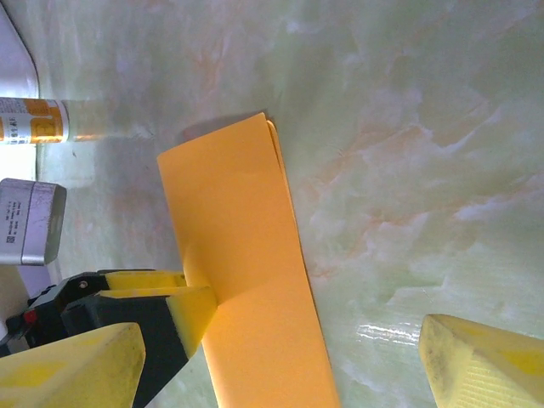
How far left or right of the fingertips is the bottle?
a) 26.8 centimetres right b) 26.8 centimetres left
b
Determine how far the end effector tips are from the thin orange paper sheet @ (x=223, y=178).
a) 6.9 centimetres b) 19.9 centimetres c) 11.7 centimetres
c
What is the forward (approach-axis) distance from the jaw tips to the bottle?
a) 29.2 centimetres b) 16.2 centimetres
a
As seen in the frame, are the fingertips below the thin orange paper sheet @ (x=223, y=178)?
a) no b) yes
b
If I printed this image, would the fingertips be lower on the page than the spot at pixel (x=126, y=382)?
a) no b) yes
a
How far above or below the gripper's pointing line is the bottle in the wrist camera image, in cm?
0.5 centimetres up
